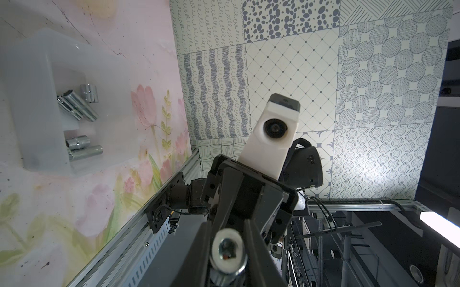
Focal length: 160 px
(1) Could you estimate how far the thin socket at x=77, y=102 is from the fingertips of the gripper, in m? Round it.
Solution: 0.28 m.
